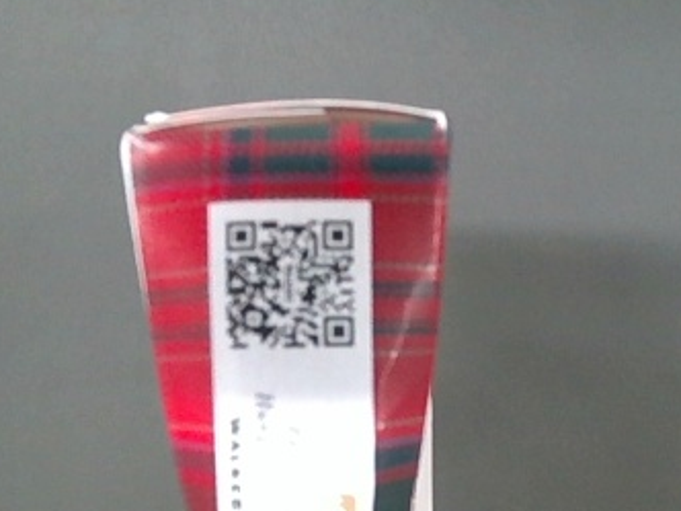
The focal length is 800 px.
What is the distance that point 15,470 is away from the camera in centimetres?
52.4

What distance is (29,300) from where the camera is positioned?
49.9cm

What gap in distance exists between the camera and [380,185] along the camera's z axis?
0.297ft

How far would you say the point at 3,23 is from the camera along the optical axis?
465 mm

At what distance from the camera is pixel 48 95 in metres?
0.473

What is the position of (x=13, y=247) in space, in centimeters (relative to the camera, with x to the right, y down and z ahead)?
(-19.7, -0.4, 49.3)

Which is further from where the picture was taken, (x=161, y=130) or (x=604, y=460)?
(x=604, y=460)

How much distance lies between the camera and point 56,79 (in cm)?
47.0

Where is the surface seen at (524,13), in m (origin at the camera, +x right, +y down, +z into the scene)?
(0.105, -0.137, 0.455)

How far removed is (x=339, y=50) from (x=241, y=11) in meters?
0.059

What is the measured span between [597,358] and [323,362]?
439mm

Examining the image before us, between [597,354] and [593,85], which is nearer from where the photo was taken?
[593,85]

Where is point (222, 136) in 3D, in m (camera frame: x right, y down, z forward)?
(-0.013, -0.013, 0.091)

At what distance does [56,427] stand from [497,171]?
12.71 inches

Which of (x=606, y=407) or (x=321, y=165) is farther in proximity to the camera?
(x=606, y=407)

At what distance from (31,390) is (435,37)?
33.1cm

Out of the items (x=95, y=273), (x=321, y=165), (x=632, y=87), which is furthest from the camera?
(x=95, y=273)

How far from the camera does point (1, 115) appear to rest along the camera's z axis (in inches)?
18.75

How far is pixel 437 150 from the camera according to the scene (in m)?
0.091

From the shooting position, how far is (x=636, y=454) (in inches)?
20.00

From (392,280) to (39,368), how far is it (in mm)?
465

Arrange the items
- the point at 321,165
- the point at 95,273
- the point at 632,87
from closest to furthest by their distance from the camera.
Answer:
the point at 321,165 → the point at 632,87 → the point at 95,273

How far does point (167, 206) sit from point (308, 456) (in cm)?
3.3
